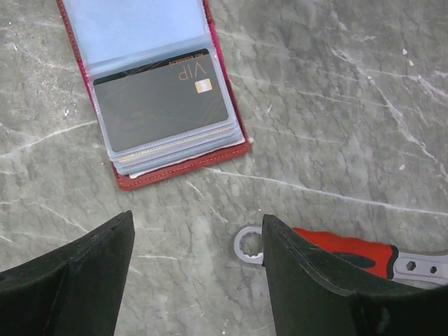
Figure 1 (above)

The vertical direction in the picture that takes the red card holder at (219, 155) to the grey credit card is up.
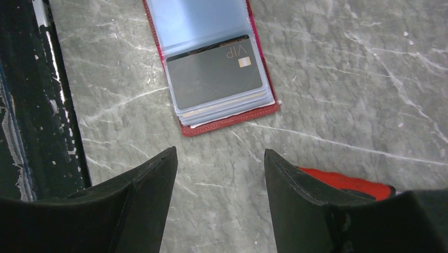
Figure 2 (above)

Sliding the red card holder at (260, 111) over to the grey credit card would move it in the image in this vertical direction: up.
